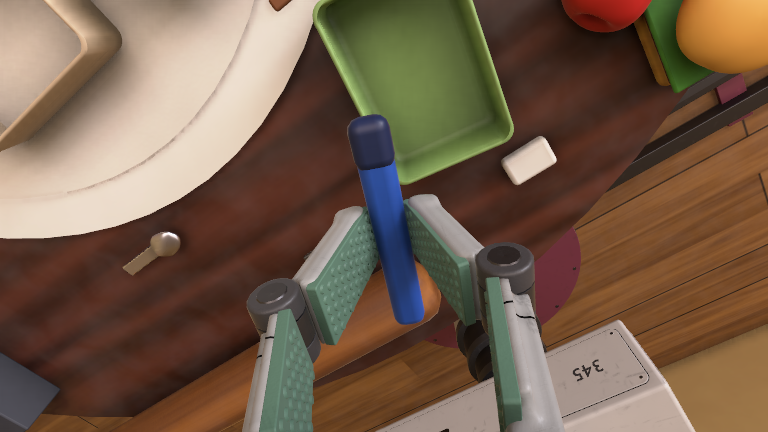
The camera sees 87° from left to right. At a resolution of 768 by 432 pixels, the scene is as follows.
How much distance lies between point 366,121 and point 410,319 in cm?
8.9

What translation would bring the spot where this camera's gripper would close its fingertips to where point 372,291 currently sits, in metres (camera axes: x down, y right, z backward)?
(0.056, -0.013, -0.192)

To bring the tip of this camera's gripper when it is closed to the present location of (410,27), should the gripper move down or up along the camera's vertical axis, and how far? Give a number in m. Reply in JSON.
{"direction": "up", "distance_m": 0.140}

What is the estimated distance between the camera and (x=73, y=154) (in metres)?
0.323

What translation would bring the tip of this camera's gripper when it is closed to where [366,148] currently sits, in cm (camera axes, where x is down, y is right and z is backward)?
(-3.2, -0.9, 1.8)

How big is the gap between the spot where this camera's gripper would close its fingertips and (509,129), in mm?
158

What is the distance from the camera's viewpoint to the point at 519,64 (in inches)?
11.71

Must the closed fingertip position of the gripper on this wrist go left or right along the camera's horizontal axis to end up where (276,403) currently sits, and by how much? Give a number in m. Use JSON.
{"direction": "left", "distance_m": 0.026}

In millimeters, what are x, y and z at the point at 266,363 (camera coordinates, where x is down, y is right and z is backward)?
(35, -28, -97)

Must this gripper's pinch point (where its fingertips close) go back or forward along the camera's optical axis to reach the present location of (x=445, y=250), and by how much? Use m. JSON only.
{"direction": "back", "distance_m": 0.035}

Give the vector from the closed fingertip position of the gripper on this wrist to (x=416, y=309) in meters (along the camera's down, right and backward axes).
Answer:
(0.031, 0.011, -0.018)

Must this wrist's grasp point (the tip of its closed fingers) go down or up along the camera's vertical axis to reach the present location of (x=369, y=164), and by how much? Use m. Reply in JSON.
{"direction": "up", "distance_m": 0.027}

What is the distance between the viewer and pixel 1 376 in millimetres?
422

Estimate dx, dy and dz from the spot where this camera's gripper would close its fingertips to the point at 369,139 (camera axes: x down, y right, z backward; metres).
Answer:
(-0.035, -0.008, 0.020)

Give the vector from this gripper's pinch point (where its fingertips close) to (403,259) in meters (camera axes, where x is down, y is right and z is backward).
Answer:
(0.008, 0.005, -0.005)

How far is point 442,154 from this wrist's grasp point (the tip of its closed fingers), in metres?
0.162

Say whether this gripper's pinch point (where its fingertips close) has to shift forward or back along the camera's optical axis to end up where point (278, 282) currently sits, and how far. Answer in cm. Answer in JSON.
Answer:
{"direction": "back", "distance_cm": 3.4}

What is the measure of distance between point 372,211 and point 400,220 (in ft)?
0.037

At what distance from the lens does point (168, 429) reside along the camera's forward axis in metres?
0.421
